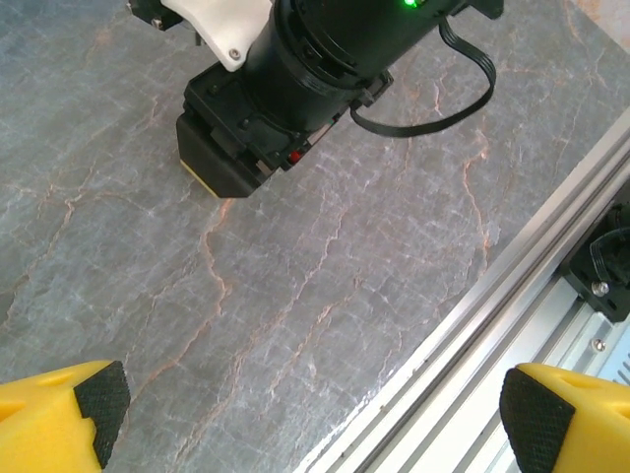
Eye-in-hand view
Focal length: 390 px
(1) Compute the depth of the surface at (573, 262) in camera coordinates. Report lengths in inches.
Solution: ~14 inches.
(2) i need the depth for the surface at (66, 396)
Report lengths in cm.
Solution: ~7 centimeters.
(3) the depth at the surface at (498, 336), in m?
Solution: ~0.32 meters.
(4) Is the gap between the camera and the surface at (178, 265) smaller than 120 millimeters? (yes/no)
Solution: No.
